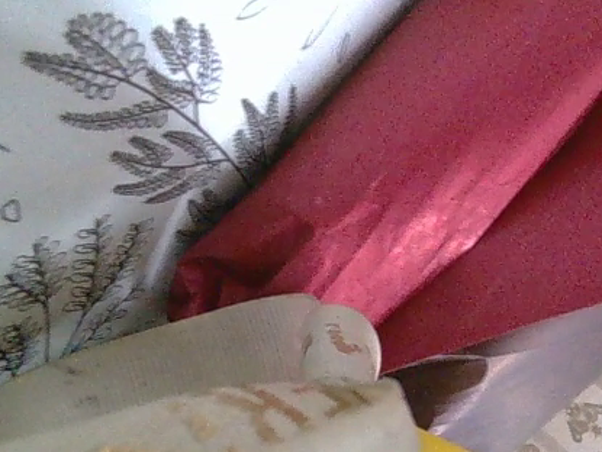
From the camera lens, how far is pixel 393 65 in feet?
0.363

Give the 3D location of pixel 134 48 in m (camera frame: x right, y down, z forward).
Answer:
(-0.020, -0.022, 0.071)

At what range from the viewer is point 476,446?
124mm

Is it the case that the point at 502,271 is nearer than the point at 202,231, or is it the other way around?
the point at 502,271

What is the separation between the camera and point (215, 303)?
0.110 m

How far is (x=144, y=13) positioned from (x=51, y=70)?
0.042 ft

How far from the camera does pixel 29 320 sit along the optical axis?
0.094 m

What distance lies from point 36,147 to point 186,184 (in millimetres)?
35

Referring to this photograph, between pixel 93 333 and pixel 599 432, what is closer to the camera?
pixel 93 333

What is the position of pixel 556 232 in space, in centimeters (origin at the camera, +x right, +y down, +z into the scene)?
(4.5, 0.1, 9.6)

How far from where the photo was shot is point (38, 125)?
0.222 feet

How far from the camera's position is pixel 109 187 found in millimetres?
86

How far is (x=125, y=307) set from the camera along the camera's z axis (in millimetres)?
117

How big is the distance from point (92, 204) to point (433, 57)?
6.6 cm

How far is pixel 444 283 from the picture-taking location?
102mm

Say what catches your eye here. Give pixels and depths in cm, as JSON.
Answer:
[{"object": "red paper", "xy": [496, 122], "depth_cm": 9.9}]

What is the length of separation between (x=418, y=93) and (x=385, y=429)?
6.3 cm

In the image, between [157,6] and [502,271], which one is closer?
[157,6]
